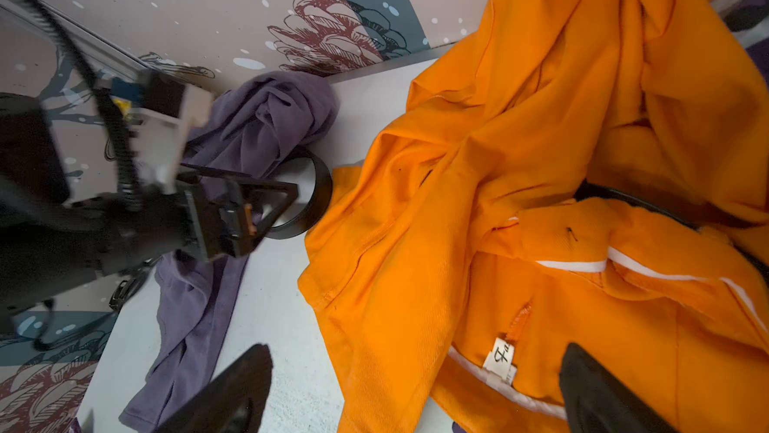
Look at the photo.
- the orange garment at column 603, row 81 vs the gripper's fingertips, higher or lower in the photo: higher
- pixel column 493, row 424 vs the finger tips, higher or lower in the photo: lower
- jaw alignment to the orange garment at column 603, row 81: right 0.135 metres, up 0.060 metres
